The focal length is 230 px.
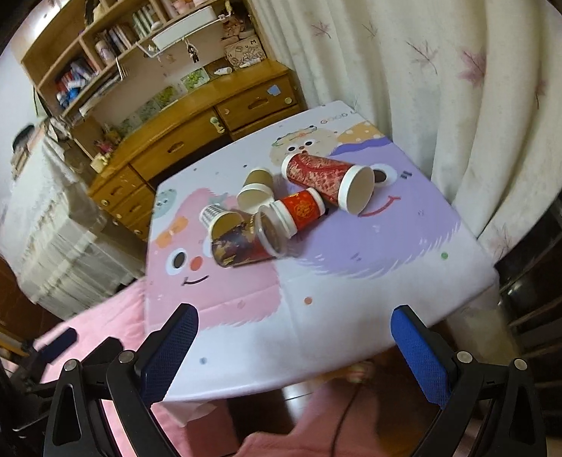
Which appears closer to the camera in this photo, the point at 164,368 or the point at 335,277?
the point at 164,368

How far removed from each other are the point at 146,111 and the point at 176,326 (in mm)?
1745

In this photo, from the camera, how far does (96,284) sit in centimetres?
134.8

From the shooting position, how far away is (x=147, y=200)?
1.180 meters

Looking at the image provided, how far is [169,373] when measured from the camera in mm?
71

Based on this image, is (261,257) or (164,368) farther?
(261,257)

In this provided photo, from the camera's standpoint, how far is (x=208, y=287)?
0.440 m

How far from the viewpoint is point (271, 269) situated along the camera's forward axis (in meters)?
0.417

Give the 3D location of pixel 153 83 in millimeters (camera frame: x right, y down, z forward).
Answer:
(-866, -995, 1181)

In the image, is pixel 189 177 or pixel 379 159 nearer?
pixel 379 159

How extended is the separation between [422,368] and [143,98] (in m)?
1.814

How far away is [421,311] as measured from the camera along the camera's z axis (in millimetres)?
290

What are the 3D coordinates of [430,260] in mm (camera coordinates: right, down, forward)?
(246, 49, 326)

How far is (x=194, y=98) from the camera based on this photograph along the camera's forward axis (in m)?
1.102

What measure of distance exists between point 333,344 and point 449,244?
0.848 feet

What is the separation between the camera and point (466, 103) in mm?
215

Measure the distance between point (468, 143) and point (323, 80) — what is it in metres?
0.548

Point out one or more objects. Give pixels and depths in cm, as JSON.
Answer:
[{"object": "long red cup", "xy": [327, 179], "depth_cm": 39.7}, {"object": "dark patterned cup", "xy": [243, 244], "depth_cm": 39.3}, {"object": "checked cup", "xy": [218, 219], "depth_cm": 43.5}, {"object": "beige cup", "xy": [255, 188], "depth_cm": 45.3}, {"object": "small red cup", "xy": [297, 209], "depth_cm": 39.9}]
